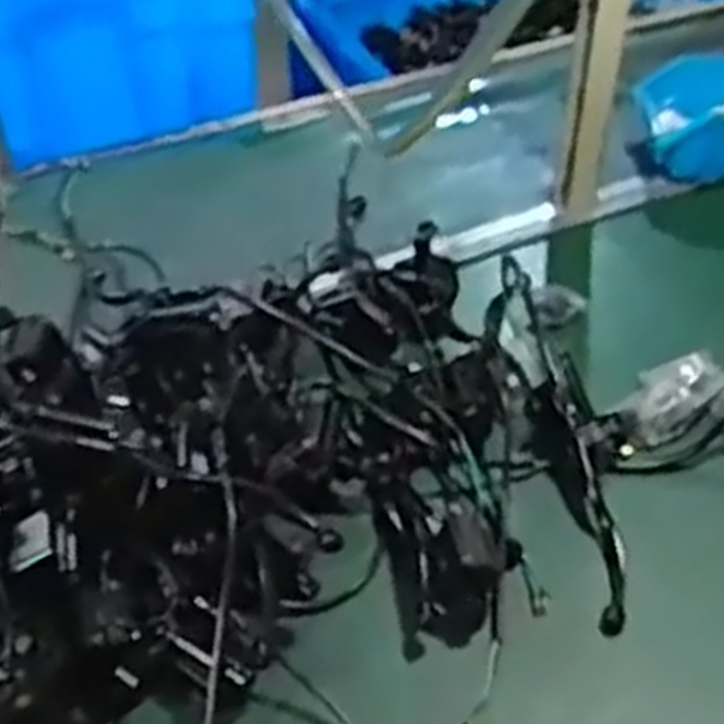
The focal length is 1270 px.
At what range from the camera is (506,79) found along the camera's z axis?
148.3 cm

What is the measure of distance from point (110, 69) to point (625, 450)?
790 millimetres

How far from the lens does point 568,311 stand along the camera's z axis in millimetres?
1183

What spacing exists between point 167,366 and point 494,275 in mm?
322

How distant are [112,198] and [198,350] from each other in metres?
0.325

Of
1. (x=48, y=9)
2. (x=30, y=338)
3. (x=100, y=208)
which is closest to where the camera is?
(x=30, y=338)

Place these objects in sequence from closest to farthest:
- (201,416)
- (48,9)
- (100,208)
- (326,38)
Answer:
(201,416), (100,208), (48,9), (326,38)

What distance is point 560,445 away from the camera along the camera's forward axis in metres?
1.029

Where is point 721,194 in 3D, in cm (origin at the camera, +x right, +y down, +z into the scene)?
(38.8, -18.1, 136.1)

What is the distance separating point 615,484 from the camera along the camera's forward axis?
1017 mm

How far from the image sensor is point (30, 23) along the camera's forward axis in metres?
1.437

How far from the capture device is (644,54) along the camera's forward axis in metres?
1.803

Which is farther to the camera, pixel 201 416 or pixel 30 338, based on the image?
pixel 30 338

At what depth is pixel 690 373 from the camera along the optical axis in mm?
1094

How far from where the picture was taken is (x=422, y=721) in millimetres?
867

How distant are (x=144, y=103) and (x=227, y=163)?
0.266m

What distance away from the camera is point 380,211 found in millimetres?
1307

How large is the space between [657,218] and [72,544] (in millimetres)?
793

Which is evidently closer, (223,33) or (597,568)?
(597,568)

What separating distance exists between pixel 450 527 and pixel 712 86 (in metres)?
0.707

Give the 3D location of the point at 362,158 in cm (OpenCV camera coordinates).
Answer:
(0.2, -21.0, 133.5)

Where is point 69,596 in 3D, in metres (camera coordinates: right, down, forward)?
(-0.195, 0.156, 0.855)

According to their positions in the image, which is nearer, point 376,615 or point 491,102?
point 376,615
